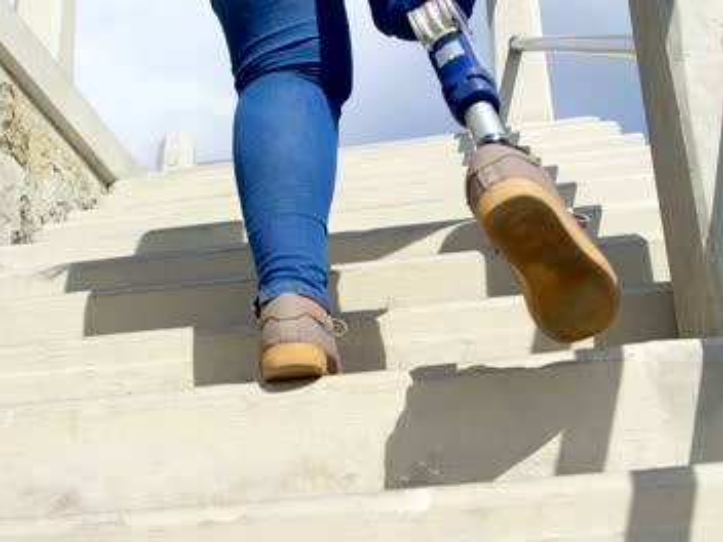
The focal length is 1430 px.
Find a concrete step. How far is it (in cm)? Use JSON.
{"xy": [235, 259], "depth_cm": 216.0}
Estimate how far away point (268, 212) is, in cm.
160.0
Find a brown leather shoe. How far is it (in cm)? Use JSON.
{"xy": [543, 245], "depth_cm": 141.2}
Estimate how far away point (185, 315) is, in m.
1.981
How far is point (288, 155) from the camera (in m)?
1.611
